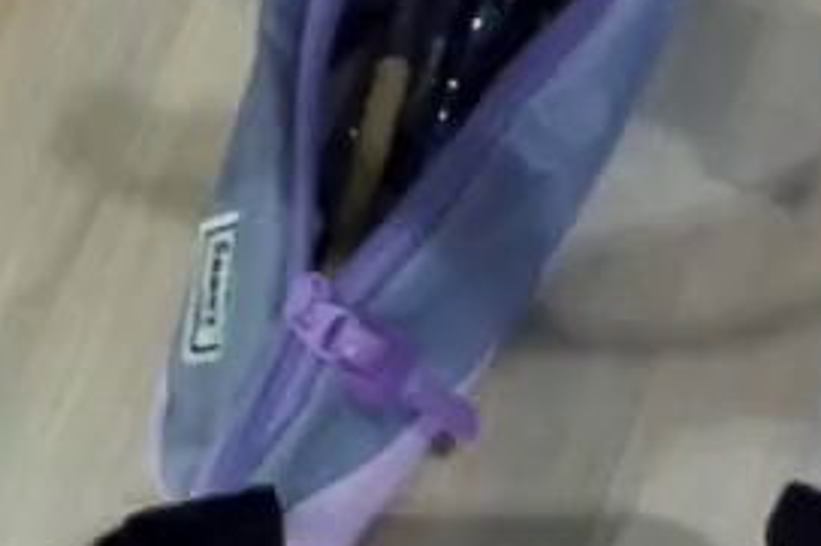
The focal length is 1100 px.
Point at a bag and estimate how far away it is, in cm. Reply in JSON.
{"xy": [424, 221], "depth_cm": 25.1}
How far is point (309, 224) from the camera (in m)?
0.253
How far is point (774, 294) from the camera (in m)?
0.335
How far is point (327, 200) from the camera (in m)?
0.309
